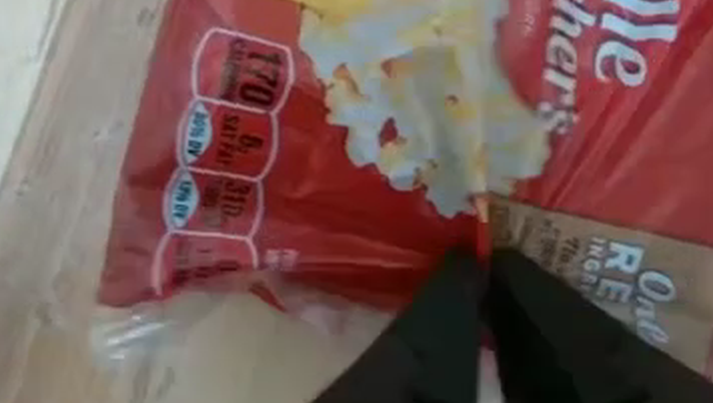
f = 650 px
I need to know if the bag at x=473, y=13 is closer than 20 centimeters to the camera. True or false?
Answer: true
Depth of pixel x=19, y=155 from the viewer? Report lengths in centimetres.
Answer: 10.0 centimeters
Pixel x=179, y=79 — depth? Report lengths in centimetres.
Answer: 9.2 centimeters
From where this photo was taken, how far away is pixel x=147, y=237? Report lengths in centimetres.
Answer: 9.3 centimeters
